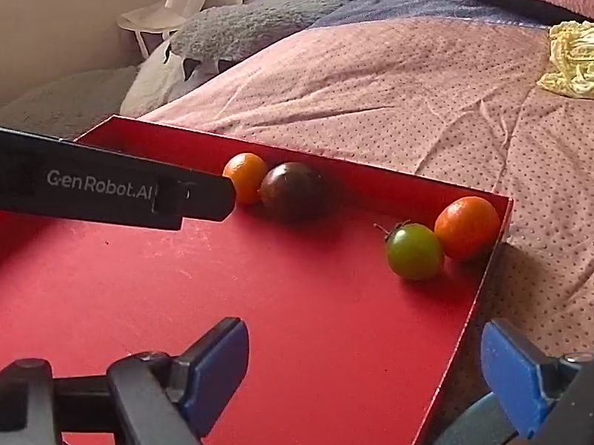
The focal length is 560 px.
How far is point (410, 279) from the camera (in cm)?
30.9
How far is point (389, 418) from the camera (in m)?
0.240
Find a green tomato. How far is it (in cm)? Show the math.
Pixel: (413, 248)
Opposite edges: (414, 223), (414, 280)
Apparent span = 280 − 223 = 57 px
Real span ≈ 3.1 cm
Distance from the camera = focal length × real span / apparent span = 560 × 3.1 / 57 = 30.5 cm
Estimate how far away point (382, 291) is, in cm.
30.4
